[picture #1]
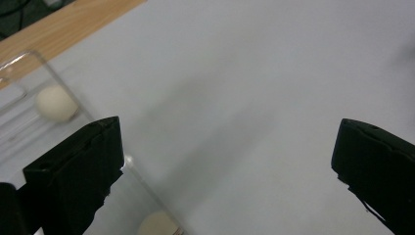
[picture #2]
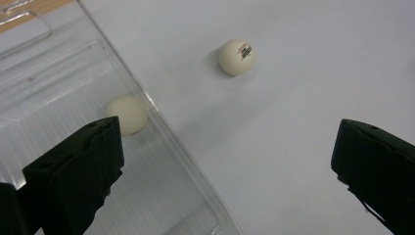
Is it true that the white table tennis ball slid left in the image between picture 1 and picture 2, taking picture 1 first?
no
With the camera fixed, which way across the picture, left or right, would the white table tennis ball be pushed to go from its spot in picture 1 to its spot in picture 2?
right
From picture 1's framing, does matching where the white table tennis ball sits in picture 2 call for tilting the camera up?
no
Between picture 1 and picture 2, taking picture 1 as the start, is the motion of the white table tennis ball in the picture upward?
yes
